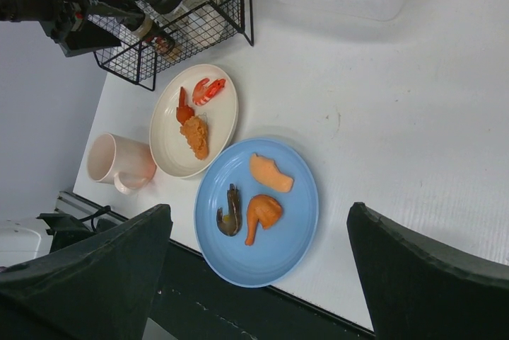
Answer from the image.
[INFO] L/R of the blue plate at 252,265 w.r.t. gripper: left
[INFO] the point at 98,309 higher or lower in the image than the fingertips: lower
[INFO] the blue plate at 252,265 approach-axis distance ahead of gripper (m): 0.086
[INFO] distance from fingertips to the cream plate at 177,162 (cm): 41.4
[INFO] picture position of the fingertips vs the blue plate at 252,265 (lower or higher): higher
